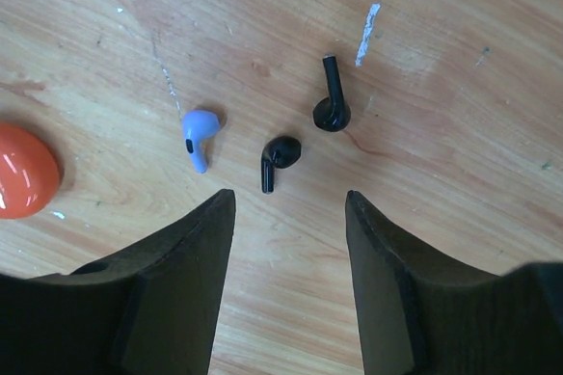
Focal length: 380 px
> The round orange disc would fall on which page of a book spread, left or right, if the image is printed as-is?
left
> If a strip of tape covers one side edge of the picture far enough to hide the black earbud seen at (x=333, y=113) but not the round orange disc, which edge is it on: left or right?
right
